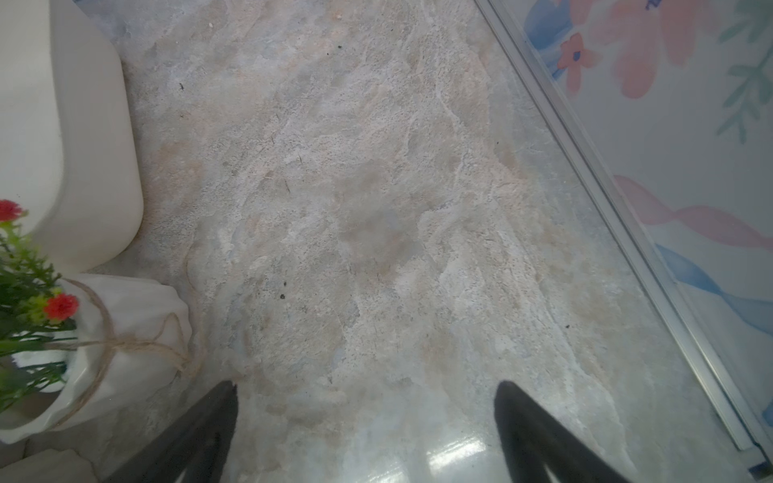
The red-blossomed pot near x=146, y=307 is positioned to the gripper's left.
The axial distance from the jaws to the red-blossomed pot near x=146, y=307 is 10.1cm.
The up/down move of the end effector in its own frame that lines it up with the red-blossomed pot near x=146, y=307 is 4.7cm down.
